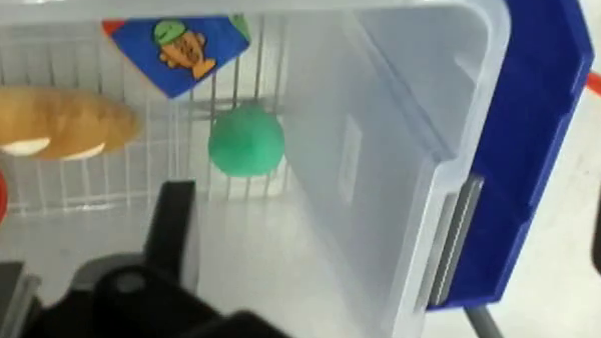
Give the depth of the spot at x=304, y=49 relative to the camera. Measure in cm.
I'd estimate 59.5 cm.
Looking at this photo, what's the depth of the spot at x=561, y=238? Measure in cm.
It's 197.8 cm away.
Which is the more distant of the spot at x=287, y=2 and the spot at x=543, y=331?
I think the spot at x=543, y=331.
Quick one: the spot at x=317, y=231 or the spot at x=133, y=282, which is farther out from the camera?
It's the spot at x=317, y=231.
Give me the depth of the spot at x=344, y=2. Measure in cm.
33.6 cm or so.
